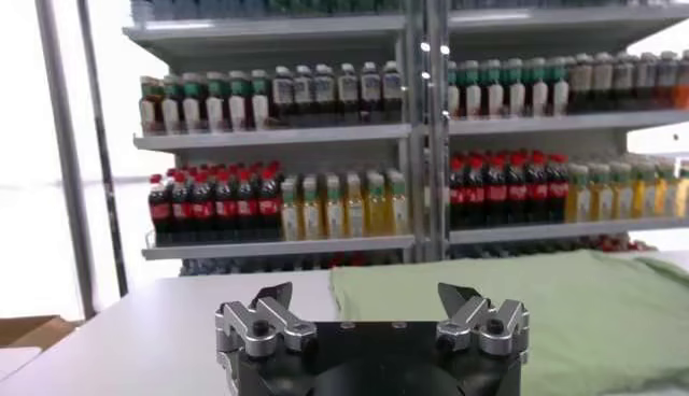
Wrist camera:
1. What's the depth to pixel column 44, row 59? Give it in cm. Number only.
162.1
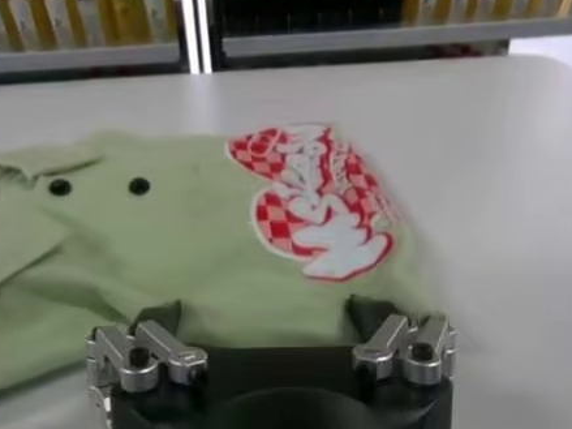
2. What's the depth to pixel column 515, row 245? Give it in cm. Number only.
27.3
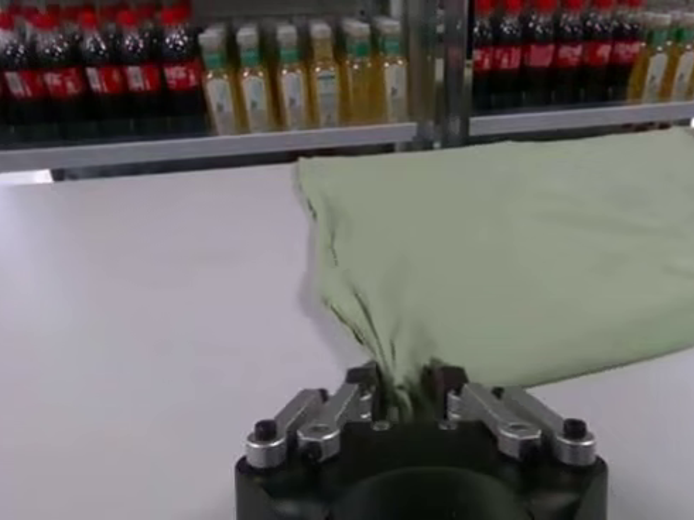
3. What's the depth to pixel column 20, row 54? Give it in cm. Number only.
70.3
